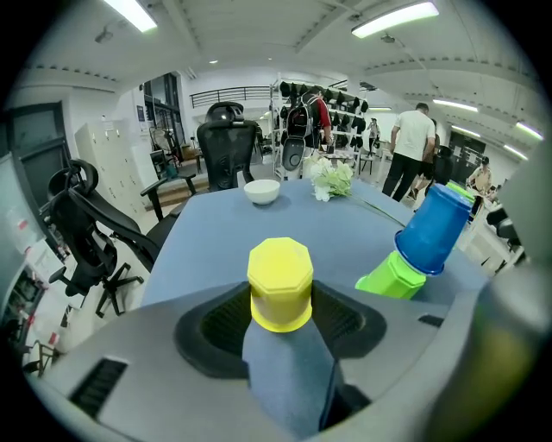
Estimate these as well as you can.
the camera and pixel (329,152) more than 320 centimeters apart? -> No
From where the camera sits, does pixel (265,192) lie nearer than pixel (166,293)? -> No
closest to cam between pixel (193,162) and pixel (363,271)? -> Pixel (363,271)
